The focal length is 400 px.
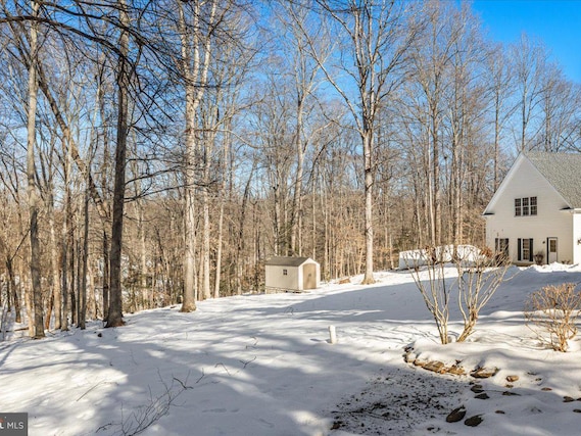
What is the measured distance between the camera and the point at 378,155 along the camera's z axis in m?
28.8

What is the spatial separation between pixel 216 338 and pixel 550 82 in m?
34.8

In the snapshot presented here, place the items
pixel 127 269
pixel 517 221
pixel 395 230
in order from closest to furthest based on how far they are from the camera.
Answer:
pixel 517 221, pixel 127 269, pixel 395 230

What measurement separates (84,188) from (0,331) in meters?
10.4

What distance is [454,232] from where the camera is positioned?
2617 centimetres

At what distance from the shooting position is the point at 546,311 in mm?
5743

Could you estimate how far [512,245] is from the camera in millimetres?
22198

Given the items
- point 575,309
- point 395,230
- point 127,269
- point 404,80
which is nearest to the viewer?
point 575,309

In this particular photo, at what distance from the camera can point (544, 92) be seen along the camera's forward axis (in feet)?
103

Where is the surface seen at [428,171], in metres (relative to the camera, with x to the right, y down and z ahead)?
(9.22, -3.14, 26.72)

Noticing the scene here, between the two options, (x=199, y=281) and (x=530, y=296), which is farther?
(x=199, y=281)

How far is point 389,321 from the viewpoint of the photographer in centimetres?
793

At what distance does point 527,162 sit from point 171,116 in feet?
71.9

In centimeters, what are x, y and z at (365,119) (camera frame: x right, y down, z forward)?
(335, -441, 1792)

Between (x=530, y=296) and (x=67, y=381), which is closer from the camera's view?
(x=67, y=381)

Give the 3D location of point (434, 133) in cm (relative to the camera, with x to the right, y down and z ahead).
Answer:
(932, -549, 2587)

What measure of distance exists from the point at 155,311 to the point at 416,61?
61.1 ft

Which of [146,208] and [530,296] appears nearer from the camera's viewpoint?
[530,296]

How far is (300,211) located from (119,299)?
17490 millimetres

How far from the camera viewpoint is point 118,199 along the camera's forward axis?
10.6 meters

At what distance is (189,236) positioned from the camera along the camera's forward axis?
43.4ft

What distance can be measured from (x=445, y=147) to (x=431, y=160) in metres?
1.65

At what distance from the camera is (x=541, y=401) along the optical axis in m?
3.79
